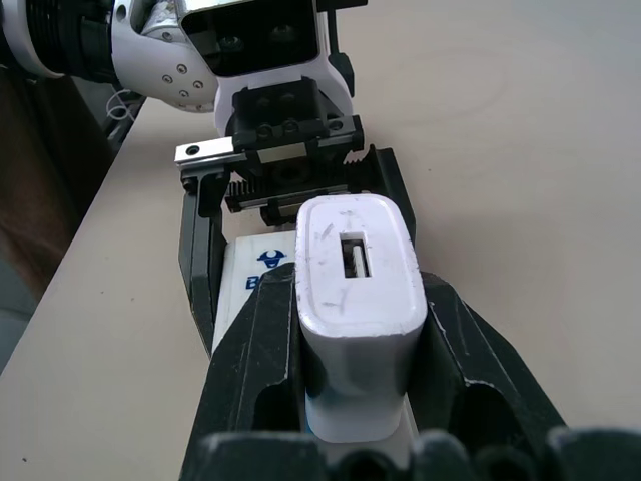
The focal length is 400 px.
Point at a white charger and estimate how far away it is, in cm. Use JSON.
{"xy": [359, 286], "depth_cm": 7.3}
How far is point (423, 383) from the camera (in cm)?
7.3
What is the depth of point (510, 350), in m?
0.065
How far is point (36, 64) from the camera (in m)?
0.225
